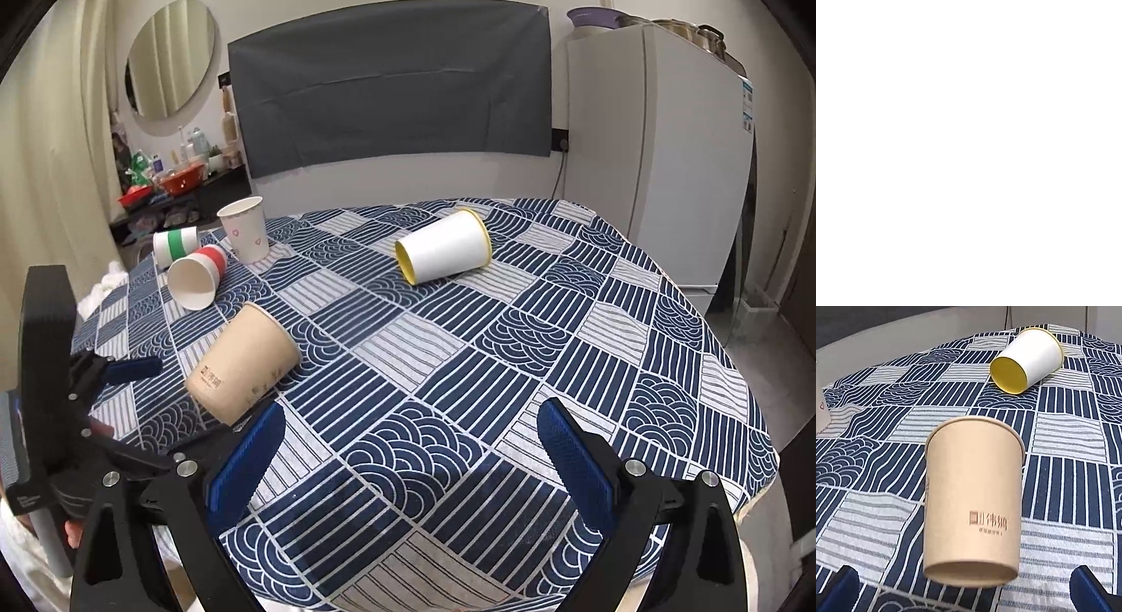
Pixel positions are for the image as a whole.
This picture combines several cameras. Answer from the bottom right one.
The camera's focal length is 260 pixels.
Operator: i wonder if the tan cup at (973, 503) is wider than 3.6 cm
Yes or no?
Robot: yes
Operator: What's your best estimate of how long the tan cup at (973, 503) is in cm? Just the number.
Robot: 9.7
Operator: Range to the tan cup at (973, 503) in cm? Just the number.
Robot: 12.6
